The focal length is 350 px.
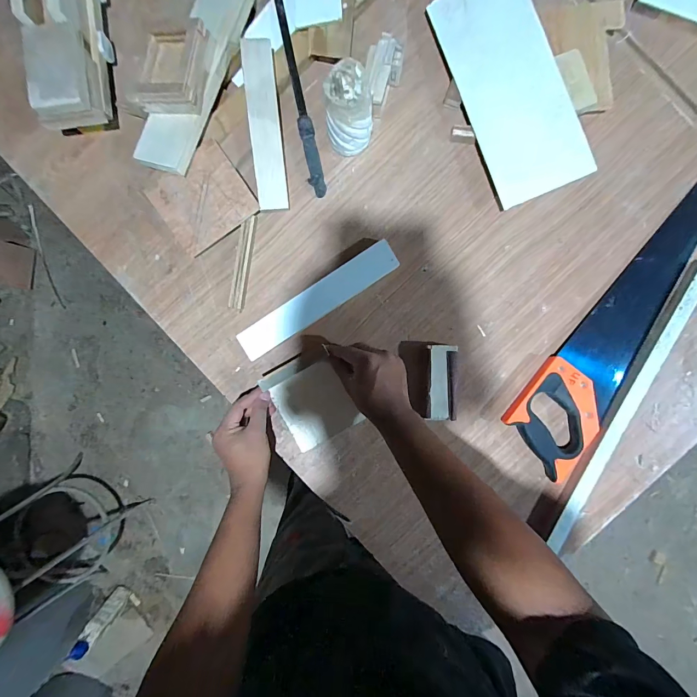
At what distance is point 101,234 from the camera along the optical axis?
523 mm

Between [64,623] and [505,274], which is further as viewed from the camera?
[64,623]

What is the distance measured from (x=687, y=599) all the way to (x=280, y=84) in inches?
79.00

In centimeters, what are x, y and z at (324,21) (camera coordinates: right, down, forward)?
(-3.4, -46.2, 48.9)

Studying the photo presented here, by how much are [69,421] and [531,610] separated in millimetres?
1588

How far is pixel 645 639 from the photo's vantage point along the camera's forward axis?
1254mm

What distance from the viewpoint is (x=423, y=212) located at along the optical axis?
514 millimetres

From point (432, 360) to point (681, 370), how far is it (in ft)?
1.201

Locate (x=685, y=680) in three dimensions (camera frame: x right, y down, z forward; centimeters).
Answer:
(119.8, 117.8, 123.0)

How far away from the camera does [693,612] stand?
1.258 metres

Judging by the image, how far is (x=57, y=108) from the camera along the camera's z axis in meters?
0.465

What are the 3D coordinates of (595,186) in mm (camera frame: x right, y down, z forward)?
(362, -238, 508)

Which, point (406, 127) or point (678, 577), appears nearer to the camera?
point (406, 127)

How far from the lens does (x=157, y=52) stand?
1.557 ft

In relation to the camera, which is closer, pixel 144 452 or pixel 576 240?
pixel 576 240

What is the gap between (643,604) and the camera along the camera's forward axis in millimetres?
1248

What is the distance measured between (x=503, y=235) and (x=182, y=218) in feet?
1.548

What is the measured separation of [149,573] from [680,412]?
1681mm

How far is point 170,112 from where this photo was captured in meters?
0.484

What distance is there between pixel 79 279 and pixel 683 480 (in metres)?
2.342

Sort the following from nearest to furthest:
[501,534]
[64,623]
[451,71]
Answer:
1. [501,534]
2. [451,71]
3. [64,623]

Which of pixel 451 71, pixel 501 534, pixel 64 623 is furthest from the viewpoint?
pixel 64 623

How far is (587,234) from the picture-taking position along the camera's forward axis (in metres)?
0.512
